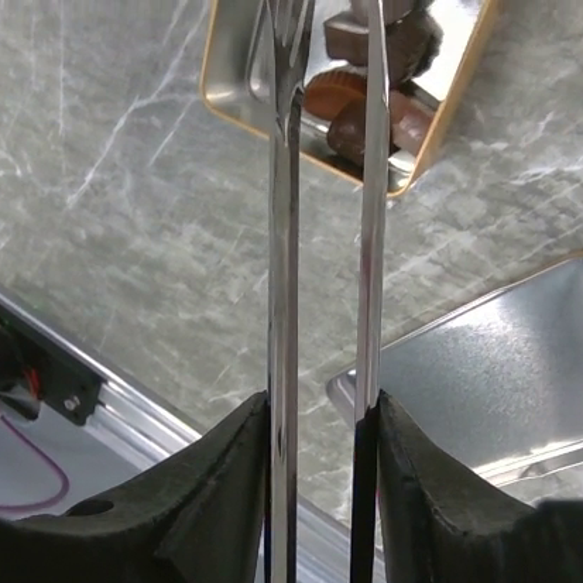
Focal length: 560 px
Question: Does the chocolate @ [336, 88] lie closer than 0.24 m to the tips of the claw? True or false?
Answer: true

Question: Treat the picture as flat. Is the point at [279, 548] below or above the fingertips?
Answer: below

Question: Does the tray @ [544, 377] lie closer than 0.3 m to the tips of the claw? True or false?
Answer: true

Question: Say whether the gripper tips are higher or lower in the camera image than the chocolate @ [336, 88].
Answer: lower

